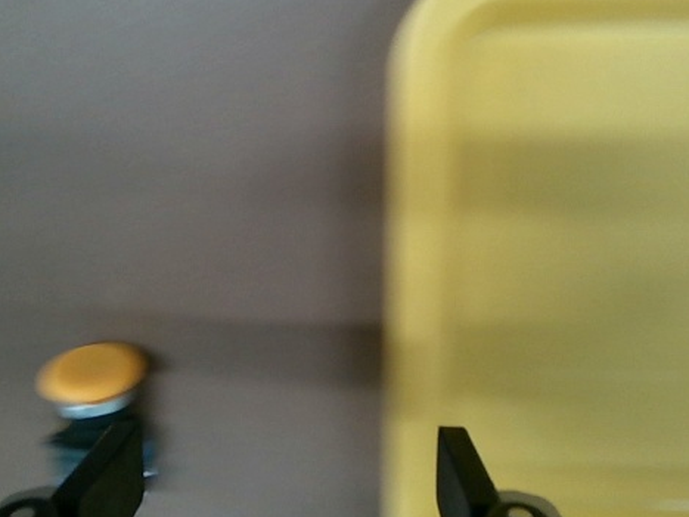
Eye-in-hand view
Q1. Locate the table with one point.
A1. (x=255, y=458)

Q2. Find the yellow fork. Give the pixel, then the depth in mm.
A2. I can't spot any yellow fork.

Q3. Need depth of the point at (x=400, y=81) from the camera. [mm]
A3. Around 193 millimeters.

